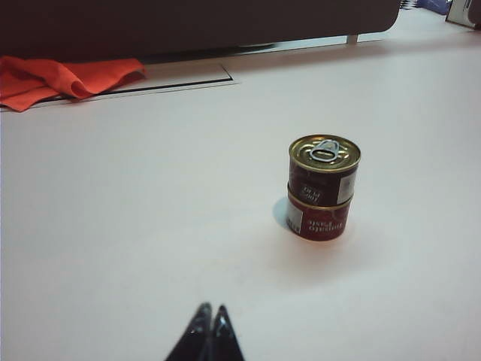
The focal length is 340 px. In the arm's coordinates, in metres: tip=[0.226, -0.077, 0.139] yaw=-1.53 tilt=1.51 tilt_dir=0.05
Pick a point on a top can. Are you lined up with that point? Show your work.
Top can: pixel (323, 153)
Going straight down, the gripper lands: below the image
Error right in the image ≈ 0.064 m
Error up in the image ≈ 0.175 m
Image right, in the arm's axes = (cos(yaw), sin(yaw)) = (cos(-1.53), sin(-1.53)) = (0.041, -0.999)
Image up, in the arm's axes = (-sin(yaw), cos(yaw)) = (0.999, 0.041)
Move = error right × image right + error up × image up = 0.064 × (0.041, -0.999) + 0.175 × (0.999, 0.041) = (0.177, -0.057) m
Goal = tip + move = (0.226, -0.077) + (0.177, -0.057) = (0.403, -0.134) m
Length of the move = √(0.177² + (-0.057)²) = 0.186 m
Lined up (within 0.02 m)? 0.186 ≥ 0.02, so no
